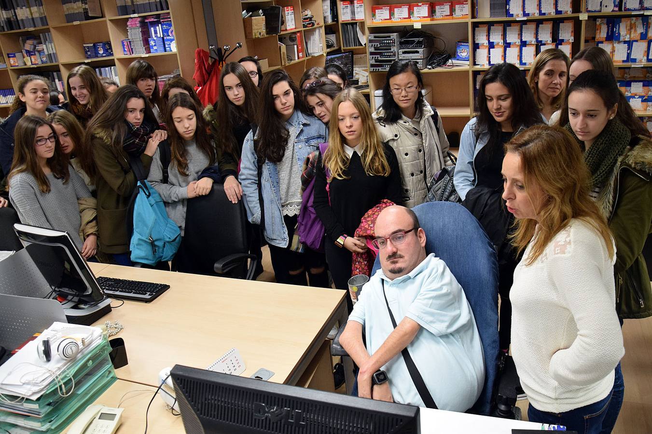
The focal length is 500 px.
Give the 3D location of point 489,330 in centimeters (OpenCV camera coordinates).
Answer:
(56, 39, 174)

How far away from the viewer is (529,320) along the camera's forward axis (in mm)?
1336

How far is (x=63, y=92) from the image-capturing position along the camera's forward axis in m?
5.73

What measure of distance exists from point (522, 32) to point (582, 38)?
1.64ft

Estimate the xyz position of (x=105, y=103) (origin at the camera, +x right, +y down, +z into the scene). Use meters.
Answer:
(-1.29, -0.66, 2.95)

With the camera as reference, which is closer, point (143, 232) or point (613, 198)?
point (613, 198)

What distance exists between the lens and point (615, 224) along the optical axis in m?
1.72

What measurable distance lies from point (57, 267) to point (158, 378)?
2.31 feet

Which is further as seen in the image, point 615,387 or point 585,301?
point 615,387

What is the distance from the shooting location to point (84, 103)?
3746 mm

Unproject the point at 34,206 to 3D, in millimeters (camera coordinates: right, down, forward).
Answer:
(-1630, -58, 2818)

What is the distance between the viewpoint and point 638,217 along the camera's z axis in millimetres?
1685

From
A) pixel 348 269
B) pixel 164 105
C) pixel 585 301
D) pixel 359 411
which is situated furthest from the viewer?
pixel 164 105

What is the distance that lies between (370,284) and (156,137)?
5.65 feet

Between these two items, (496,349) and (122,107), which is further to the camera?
(122,107)

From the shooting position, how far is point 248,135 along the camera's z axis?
113 inches

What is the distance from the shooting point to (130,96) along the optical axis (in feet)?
9.62

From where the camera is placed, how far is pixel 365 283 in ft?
6.66

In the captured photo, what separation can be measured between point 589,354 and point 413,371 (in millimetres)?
617

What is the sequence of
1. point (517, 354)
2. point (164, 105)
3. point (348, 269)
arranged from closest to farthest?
point (517, 354), point (348, 269), point (164, 105)

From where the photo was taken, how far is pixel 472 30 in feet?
15.5

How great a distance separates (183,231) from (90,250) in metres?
0.58

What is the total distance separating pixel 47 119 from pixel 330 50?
13.6ft
